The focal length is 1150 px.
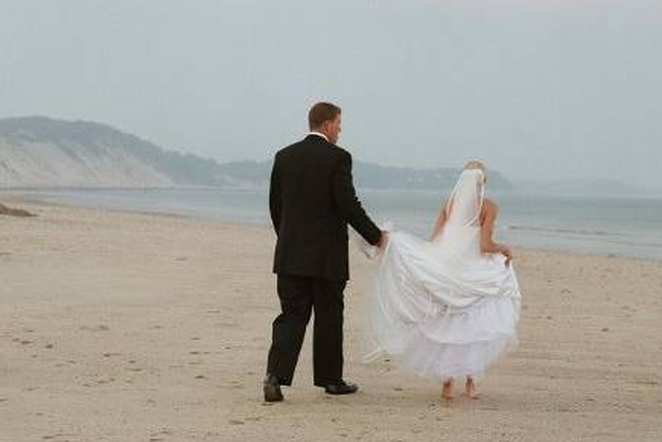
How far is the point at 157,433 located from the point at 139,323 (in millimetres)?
4720

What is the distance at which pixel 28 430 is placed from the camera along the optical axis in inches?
250

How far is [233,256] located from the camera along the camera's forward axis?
20.1 m

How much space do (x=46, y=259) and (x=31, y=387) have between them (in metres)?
9.47

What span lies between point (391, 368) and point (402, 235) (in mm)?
1546

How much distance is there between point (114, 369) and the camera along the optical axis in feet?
27.9

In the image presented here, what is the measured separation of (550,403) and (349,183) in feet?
6.44

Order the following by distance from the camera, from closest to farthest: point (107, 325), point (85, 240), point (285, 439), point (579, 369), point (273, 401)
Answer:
1. point (285, 439)
2. point (273, 401)
3. point (579, 369)
4. point (107, 325)
5. point (85, 240)

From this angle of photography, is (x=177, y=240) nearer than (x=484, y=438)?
No

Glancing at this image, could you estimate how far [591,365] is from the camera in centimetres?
930

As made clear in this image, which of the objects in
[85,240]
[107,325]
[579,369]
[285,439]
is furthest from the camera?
[85,240]

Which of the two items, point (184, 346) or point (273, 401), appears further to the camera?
point (184, 346)

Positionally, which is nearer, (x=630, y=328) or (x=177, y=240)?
(x=630, y=328)

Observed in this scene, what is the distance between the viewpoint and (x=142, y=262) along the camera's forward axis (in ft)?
57.4

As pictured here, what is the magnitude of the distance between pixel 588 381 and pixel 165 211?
156ft

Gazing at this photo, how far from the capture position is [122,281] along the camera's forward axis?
14.6 meters

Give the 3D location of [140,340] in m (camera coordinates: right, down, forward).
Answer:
(-1.65, 1.04, 9.97)

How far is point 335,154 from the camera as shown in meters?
7.57

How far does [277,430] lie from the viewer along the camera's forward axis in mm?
6541

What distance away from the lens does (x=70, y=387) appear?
7.72 metres

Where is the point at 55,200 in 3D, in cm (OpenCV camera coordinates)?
(-1446, -108, 6022)

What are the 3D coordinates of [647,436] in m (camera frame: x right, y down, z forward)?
(1.81, 1.23, 6.59)

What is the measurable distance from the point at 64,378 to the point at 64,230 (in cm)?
1652
